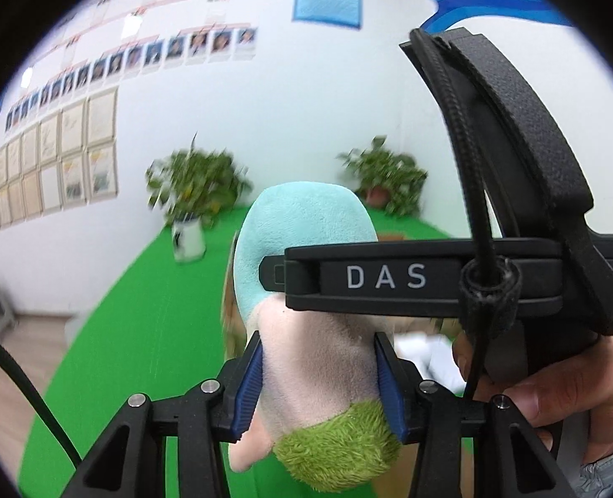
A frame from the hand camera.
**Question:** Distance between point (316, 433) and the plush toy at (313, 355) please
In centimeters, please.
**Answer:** I get 3.5 cm.

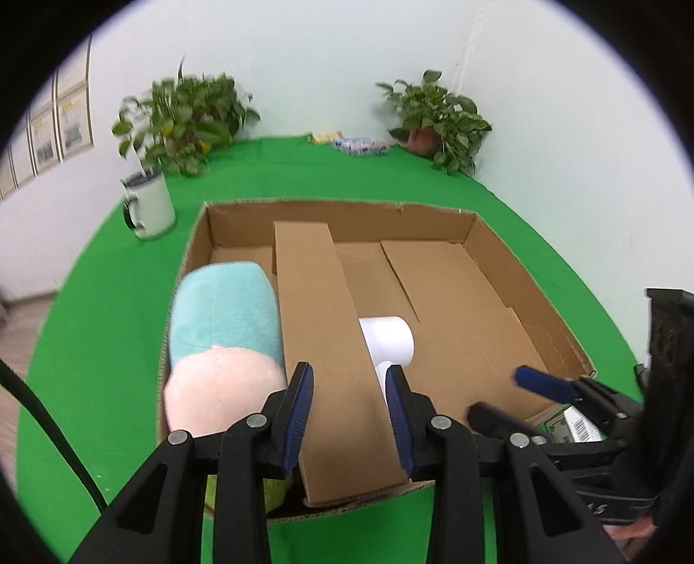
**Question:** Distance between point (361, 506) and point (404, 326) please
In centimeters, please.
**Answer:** I get 16.9 cm.

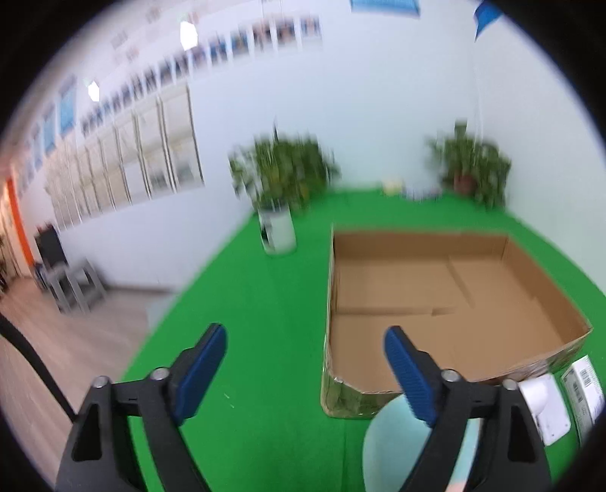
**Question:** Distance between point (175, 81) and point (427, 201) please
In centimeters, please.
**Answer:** I get 185.1 cm.

